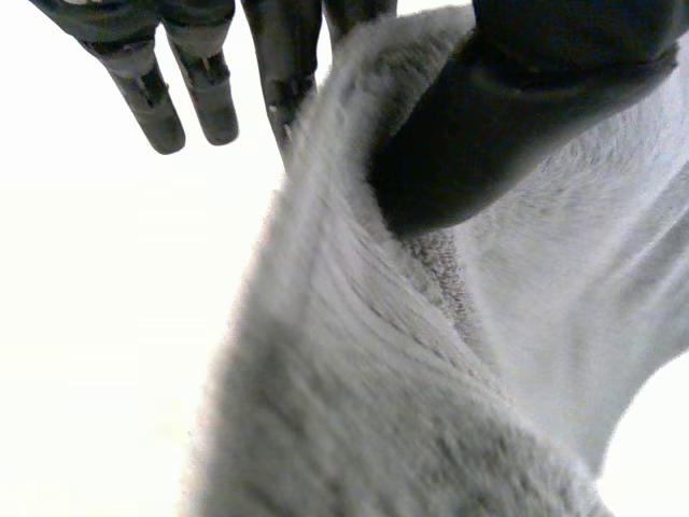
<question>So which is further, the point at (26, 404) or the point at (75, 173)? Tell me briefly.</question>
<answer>The point at (75, 173), by depth.</answer>
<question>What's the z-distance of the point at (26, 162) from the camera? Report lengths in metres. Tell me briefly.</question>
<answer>Close to 0.523m.</answer>
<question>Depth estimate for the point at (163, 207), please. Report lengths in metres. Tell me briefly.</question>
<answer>Maybe 0.560m.</answer>
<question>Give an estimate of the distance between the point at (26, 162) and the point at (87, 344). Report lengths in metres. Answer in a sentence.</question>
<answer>My estimate is 0.247m.</answer>
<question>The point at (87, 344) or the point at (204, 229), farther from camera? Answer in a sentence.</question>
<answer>That would be the point at (204, 229).</answer>
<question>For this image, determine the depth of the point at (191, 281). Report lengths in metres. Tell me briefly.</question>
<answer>Approximately 0.538m.</answer>
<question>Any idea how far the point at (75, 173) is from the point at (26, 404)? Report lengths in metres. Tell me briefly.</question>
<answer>About 0.280m apart.</answer>
